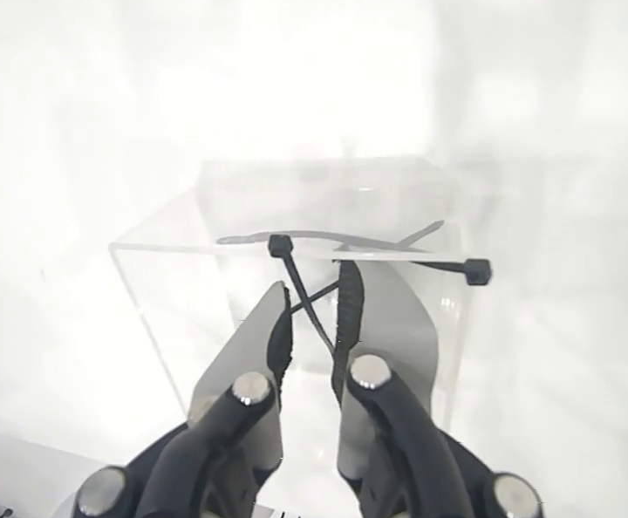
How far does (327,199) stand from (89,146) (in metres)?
0.086

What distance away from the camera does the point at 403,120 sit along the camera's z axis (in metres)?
0.107

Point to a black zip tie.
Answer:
(304, 300)

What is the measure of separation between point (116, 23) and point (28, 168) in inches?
2.88

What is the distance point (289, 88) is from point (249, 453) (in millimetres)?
92

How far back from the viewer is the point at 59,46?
123 mm

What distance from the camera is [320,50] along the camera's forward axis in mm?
104

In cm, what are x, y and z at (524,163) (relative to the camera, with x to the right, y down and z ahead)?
(5.6, -2.5, 10.5)

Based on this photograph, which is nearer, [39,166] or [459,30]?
[459,30]

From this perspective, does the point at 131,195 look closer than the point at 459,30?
No

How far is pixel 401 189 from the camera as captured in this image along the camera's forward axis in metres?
0.117

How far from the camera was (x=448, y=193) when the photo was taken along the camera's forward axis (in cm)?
11.4

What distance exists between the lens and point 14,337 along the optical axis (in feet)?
0.737

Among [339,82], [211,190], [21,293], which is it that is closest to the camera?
[339,82]

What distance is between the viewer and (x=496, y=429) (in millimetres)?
157

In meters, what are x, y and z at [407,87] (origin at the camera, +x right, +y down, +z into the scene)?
(0.024, -0.043, 0.103)

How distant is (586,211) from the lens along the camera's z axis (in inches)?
4.17

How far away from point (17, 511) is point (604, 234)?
14.815 ft
